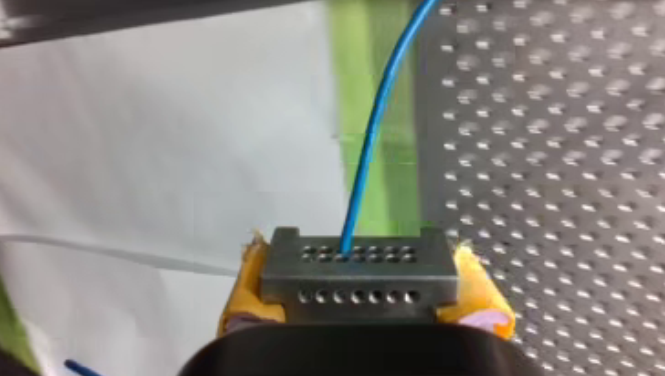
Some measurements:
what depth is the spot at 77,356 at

Approximately 57.3 cm.

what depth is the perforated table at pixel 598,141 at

Approximately 31.0 cm.

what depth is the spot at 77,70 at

Approximately 42.2 cm.

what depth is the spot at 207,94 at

Approximately 39.0 cm.

